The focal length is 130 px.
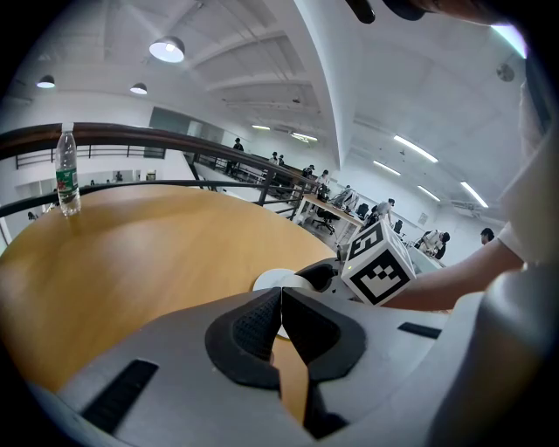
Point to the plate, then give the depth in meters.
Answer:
(272, 280), 0.252 meters

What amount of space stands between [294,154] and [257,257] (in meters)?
6.266

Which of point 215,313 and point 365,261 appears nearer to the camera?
point 215,313

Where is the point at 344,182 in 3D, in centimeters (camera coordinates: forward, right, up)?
(521.6, 274.4, 172.7)

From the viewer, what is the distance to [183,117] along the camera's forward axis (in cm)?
362.4

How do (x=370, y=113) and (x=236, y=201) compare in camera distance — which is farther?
(x=370, y=113)

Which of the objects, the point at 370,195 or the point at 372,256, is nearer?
the point at 372,256

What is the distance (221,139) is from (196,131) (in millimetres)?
1375

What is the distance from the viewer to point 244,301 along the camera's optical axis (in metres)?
0.078

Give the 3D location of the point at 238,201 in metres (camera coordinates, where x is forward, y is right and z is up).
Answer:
(0.616, -0.207, 0.105)

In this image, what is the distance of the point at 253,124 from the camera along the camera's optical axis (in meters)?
5.565

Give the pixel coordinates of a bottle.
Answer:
(65, 175)

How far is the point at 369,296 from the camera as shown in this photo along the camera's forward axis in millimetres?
119

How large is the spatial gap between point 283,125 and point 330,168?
114.82 inches

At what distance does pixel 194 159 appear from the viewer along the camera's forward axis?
504.7cm

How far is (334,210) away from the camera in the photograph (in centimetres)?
184.0

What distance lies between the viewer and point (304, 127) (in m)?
4.866

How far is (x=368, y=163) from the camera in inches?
190.03

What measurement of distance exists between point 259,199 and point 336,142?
277.0cm
